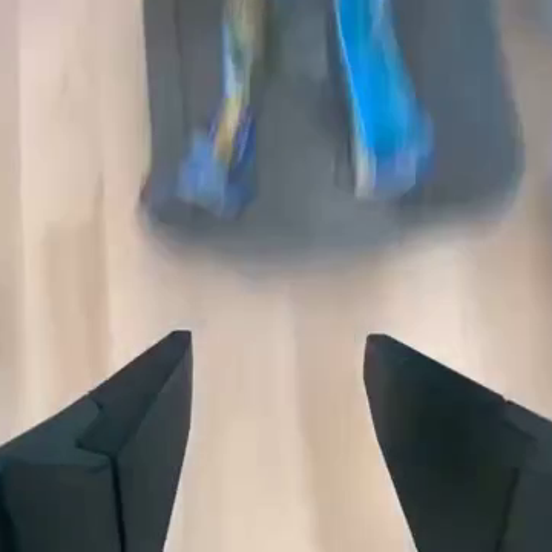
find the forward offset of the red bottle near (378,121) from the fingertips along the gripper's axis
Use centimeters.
I can't find the red bottle in this picture.
